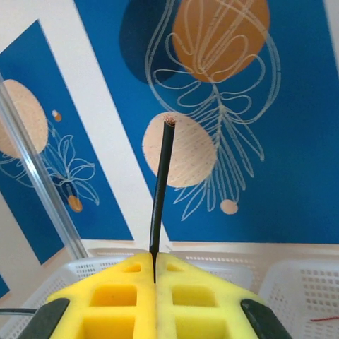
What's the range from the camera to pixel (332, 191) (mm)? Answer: 472mm from the camera.
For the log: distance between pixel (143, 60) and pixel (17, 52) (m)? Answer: Estimated: 0.404m.
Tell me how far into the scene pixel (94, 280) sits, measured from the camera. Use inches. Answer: It's 2.9in away.
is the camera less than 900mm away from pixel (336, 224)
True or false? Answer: True.
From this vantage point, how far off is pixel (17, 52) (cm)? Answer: Maybe 70.9cm.
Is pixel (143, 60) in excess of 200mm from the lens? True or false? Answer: True.
